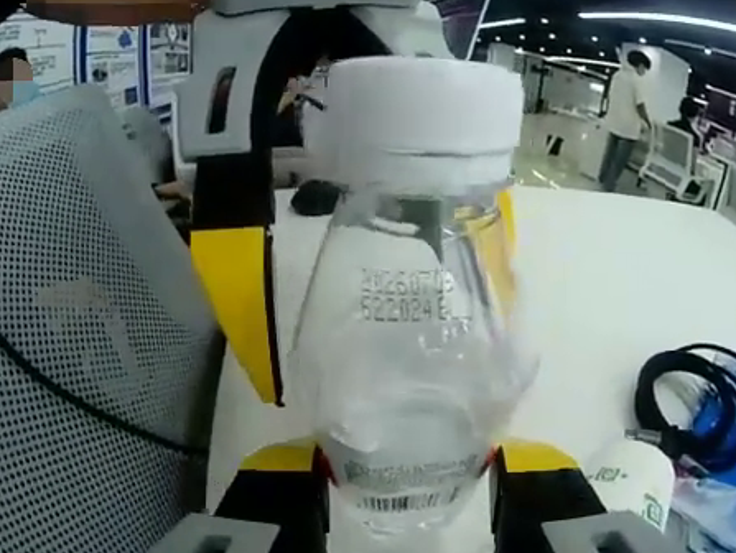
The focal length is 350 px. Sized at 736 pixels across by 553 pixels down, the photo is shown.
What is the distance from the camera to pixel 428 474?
0.249 feet

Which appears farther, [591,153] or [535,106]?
[535,106]

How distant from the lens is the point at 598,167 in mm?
3199

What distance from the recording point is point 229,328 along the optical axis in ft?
0.28

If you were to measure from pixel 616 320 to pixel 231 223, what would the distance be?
0.32 meters

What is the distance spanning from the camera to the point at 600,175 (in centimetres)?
306.0

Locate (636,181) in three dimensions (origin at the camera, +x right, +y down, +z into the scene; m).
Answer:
(2.491, -0.944, 2.479)

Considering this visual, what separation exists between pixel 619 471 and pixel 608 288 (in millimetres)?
259

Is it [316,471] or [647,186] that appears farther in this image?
[647,186]

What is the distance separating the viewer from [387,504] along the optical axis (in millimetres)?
82

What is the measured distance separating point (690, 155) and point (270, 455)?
3.12 metres

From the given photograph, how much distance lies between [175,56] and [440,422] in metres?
3.20

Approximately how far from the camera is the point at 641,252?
0.37 m

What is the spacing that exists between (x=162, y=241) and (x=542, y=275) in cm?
34.0

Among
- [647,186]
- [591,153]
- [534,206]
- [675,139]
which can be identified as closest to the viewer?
[534,206]

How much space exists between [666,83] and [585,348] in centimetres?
582.6

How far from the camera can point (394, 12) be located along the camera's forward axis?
10.4 centimetres

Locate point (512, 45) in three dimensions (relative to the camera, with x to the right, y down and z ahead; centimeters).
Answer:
(238.5, -412.5, 473.0)

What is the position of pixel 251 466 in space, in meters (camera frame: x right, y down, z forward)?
(-0.034, 0.052, 0.083)

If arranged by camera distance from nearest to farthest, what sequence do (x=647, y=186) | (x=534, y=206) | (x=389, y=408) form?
(x=389, y=408)
(x=534, y=206)
(x=647, y=186)

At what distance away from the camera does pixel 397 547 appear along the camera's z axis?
12.5cm

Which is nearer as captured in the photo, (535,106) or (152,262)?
(152,262)

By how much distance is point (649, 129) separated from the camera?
2.13 metres
